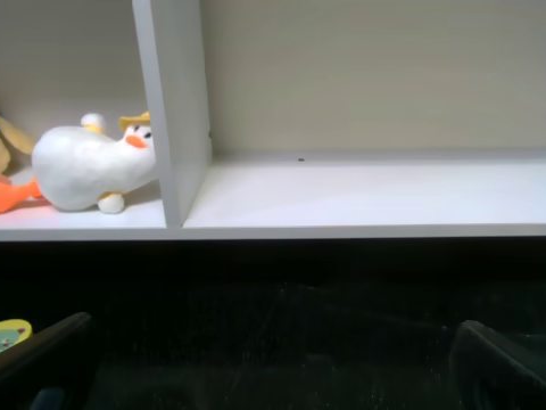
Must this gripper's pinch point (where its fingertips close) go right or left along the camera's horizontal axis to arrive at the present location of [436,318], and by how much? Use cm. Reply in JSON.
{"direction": "right", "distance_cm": 14.3}

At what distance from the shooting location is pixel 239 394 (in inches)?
10.54

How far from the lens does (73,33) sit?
0.394 meters

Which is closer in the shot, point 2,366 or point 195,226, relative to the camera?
point 2,366

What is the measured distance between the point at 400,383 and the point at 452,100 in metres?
0.335

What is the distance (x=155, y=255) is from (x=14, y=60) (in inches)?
10.24

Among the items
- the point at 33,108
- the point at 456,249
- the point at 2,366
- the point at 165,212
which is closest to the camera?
the point at 2,366

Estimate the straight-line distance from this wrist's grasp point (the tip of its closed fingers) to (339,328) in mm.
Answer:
239

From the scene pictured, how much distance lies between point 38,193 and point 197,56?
20.8 cm

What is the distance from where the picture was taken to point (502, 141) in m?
0.471

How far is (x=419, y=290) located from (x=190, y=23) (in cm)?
34.2

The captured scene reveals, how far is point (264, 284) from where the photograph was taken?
0.373m

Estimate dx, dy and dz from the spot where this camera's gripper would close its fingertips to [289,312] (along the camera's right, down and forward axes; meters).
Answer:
(0.014, 0.066, 0.239)

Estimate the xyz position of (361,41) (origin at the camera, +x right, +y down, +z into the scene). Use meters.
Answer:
(0.099, -0.184, 0.420)

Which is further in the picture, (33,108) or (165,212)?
(33,108)

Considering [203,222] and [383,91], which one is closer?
[203,222]

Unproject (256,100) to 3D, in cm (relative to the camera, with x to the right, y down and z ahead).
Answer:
(-2.0, -12.5, 44.9)

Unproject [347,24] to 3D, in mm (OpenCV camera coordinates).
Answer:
(83, -200, 412)

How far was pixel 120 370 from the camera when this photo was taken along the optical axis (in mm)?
290

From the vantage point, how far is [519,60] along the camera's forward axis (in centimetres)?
42.8

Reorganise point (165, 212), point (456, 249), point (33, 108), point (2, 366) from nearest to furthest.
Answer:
1. point (2, 366)
2. point (165, 212)
3. point (456, 249)
4. point (33, 108)

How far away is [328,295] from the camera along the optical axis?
35.5cm

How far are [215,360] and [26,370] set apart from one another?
0.245 meters

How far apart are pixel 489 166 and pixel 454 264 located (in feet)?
0.436

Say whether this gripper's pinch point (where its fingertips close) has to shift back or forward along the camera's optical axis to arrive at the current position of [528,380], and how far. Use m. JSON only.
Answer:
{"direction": "back", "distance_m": 0.029}

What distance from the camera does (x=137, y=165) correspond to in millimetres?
331

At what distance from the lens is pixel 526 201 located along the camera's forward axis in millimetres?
360
